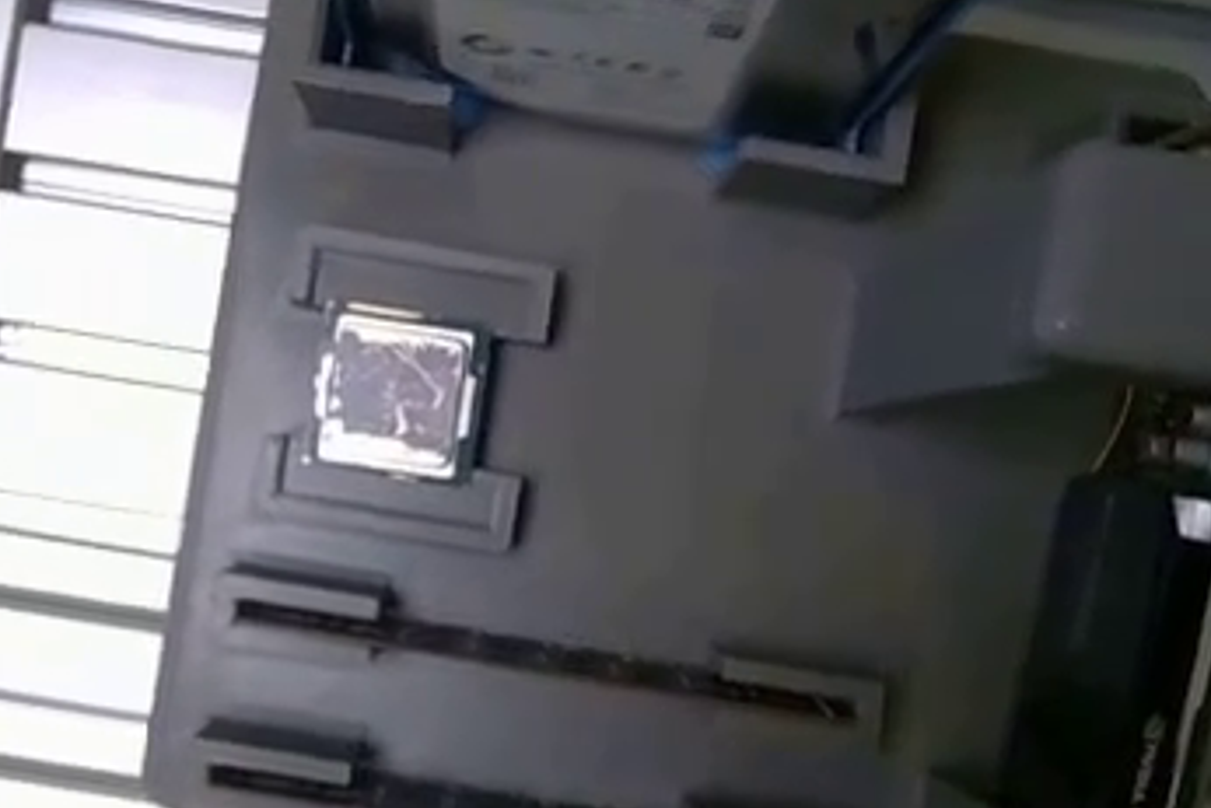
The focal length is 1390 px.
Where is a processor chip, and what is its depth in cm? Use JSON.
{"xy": [393, 390], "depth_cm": 30.4}
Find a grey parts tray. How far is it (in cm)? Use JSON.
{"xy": [680, 617], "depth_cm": 31.6}
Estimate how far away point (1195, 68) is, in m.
0.322
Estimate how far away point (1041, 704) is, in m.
0.282
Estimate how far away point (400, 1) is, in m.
0.257
